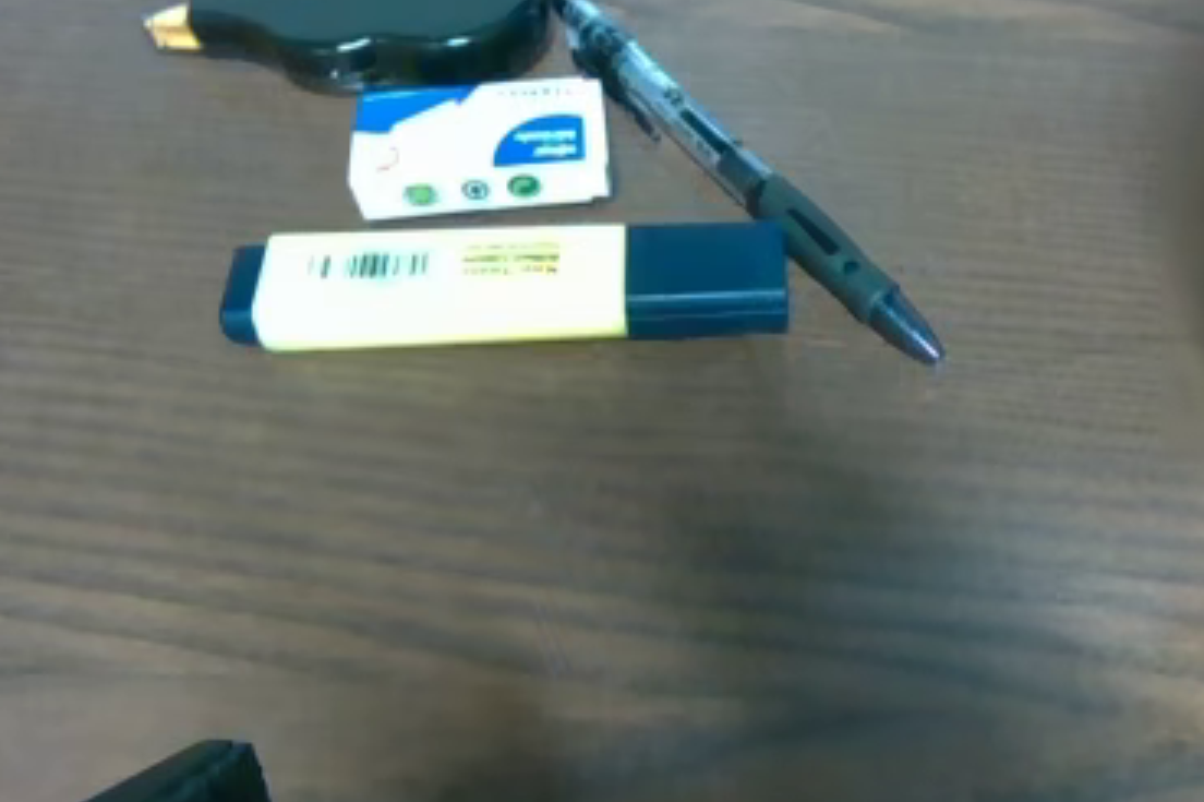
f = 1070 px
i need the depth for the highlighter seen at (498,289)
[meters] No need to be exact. 0.22
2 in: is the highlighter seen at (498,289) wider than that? no
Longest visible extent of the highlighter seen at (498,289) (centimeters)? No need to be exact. 11
